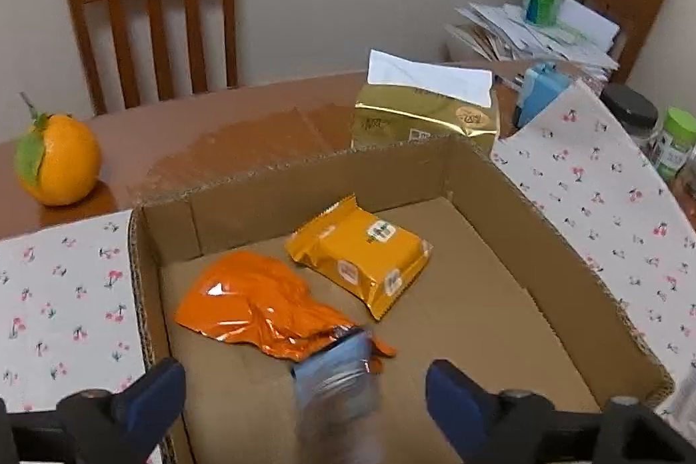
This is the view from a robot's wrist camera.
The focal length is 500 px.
In the image, the orange fruit near 57,159 is, relative to the cardboard box near 545,229, on the left.
If the robot picked up the cardboard box near 545,229, it would carry it to the yellow snack pack by moving it to the left in the frame.
If the cardboard box near 545,229 were picked up and set down at the orange foil packet, it would have traveled across the image to the left.
In this shot, the vertical image direction of the orange fruit near 57,159 with respect to the cardboard box near 545,229 is up.
The orange foil packet is the target; the vertical direction the orange fruit near 57,159 needs to travel in the image is down.
